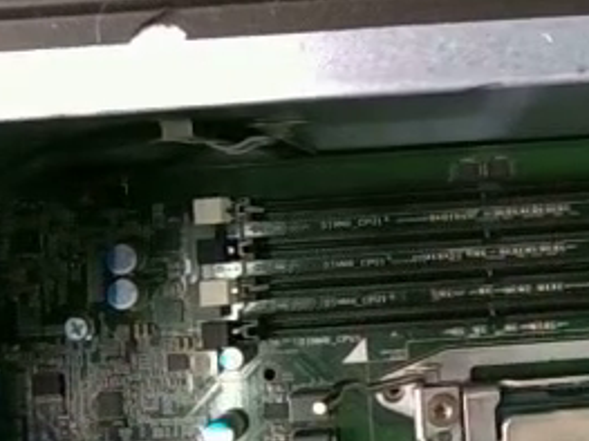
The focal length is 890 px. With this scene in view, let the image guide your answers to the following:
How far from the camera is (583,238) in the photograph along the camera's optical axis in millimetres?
224

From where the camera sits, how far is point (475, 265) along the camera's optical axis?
0.752 ft

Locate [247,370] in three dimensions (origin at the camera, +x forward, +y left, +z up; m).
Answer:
(0.241, 0.012, -0.039)

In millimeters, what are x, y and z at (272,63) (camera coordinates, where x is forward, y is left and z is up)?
(89, 2, 16)

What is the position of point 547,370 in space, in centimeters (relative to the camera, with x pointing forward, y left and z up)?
(22.5, -6.5, -3.9)

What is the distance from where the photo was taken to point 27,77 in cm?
9.3

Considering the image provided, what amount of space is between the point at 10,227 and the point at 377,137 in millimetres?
101

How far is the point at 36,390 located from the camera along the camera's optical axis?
9.83 inches

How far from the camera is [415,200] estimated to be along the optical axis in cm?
23.3

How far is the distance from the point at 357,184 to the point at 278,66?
14.8 centimetres

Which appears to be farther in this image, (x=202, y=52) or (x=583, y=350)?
(x=583, y=350)

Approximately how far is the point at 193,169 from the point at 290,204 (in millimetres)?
28

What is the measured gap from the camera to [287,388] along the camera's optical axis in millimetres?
239

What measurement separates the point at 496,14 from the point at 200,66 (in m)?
0.030

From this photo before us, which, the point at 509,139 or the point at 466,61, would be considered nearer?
the point at 466,61

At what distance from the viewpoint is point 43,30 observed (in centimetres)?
9.3

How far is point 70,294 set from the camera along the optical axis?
0.818 ft

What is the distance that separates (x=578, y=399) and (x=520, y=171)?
61 millimetres

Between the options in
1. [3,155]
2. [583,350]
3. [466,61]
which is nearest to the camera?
[466,61]

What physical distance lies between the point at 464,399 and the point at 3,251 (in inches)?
5.05

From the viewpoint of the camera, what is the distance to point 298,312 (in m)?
0.237

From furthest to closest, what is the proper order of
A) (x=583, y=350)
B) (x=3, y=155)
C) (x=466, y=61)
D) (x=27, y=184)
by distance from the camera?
(x=27, y=184) → (x=583, y=350) → (x=3, y=155) → (x=466, y=61)

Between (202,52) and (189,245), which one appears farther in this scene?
(189,245)
